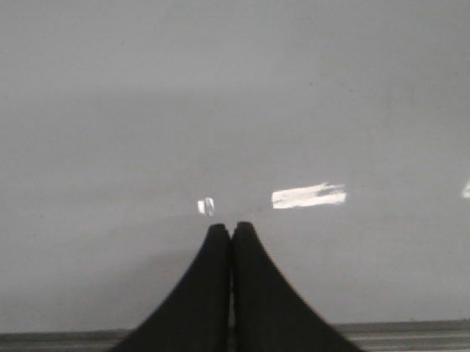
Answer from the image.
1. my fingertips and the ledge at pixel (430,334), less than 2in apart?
No
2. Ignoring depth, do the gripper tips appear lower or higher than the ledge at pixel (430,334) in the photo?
Higher
